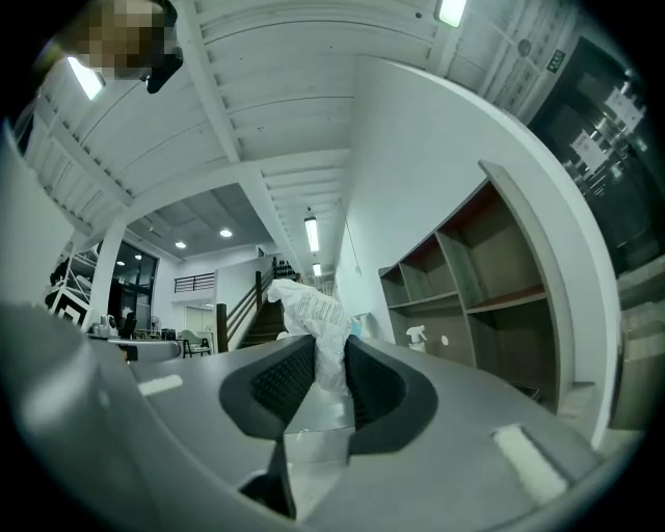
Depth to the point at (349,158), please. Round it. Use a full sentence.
The camera sees the point at (349,158) at a depth of 164 centimetres.
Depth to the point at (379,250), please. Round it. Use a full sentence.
The camera sees the point at (379,250) at a depth of 133 centimetres.
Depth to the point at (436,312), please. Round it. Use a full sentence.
The camera sees the point at (436,312) at a depth of 66 centimetres.
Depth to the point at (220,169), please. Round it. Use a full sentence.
The camera sees the point at (220,169) at a depth of 133 centimetres.
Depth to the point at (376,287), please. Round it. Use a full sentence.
The camera sees the point at (376,287) at a depth of 152 centimetres.
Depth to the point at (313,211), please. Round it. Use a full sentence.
The camera sees the point at (313,211) at a depth of 270 centimetres.
